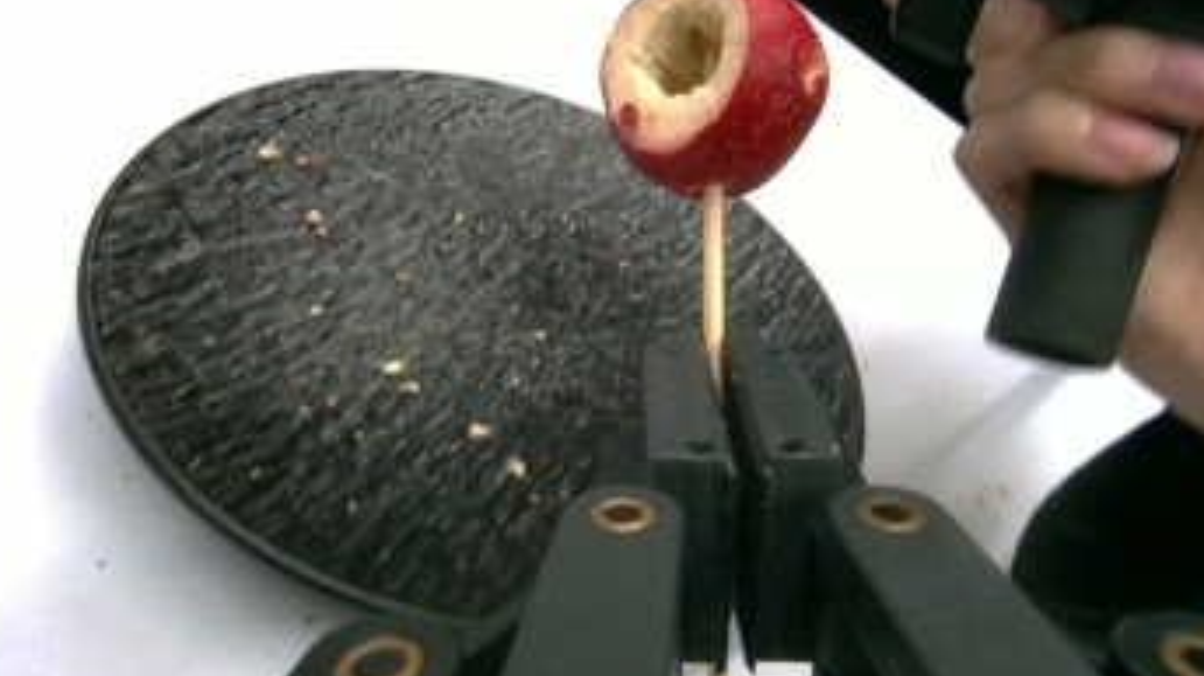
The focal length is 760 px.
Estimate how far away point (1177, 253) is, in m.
0.15
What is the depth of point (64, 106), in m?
0.23
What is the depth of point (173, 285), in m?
0.17
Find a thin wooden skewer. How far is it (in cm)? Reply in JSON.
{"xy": [719, 341], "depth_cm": 10.6}
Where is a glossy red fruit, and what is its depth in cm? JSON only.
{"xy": [712, 57], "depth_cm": 9.3}
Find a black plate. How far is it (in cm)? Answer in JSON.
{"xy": [502, 271], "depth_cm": 23.0}
